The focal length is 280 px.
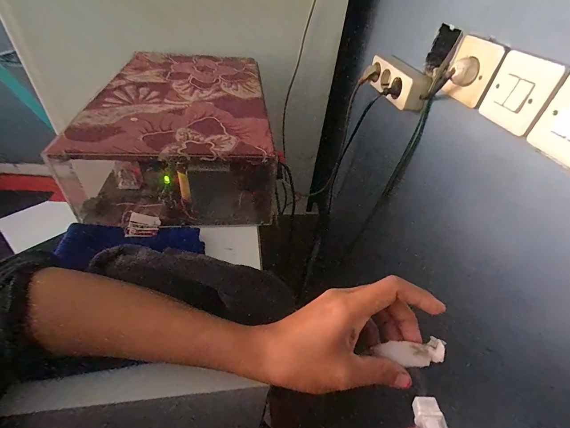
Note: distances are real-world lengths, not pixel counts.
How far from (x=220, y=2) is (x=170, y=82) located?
1.035m

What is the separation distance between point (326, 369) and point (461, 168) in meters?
0.393

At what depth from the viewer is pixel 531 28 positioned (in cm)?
33.0

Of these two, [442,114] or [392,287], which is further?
[442,114]

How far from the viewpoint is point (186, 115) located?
39.1cm

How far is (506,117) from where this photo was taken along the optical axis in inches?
14.02

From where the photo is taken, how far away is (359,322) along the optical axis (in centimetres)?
20.7

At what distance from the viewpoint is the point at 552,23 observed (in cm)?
30.9

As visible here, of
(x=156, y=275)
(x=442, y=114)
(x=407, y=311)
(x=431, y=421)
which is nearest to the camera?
(x=431, y=421)

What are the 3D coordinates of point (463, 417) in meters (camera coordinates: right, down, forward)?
(0.233, 0.266, 0.366)

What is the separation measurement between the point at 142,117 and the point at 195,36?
1.128m

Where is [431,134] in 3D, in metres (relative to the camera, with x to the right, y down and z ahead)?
(0.263, -0.143, 0.504)

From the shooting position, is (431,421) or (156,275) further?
(156,275)

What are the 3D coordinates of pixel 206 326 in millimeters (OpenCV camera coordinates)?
(-63, 91, 226)

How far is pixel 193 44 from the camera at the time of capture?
1263mm

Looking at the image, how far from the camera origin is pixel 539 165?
33.0 cm

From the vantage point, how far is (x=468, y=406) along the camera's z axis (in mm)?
366

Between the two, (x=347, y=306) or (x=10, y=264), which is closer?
(x=347, y=306)

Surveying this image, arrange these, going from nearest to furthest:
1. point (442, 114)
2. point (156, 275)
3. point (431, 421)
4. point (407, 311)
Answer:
point (431, 421), point (407, 311), point (156, 275), point (442, 114)

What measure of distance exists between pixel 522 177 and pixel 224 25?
1433 mm

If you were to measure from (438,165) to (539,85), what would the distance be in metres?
0.184

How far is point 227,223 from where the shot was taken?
0.403 meters

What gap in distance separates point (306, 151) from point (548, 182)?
1.917ft
